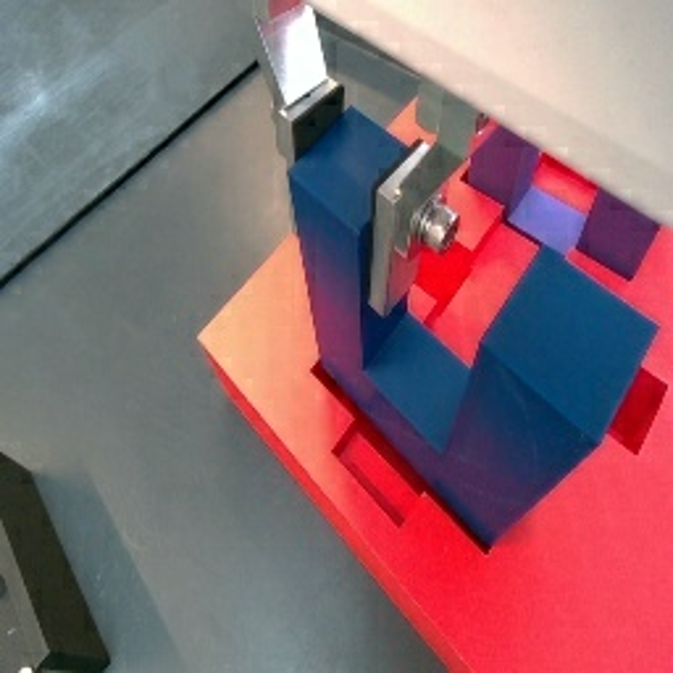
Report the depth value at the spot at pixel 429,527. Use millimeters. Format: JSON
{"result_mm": 174}

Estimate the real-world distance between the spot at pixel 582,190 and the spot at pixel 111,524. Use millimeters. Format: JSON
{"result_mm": 330}

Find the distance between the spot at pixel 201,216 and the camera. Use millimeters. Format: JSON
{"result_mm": 355}

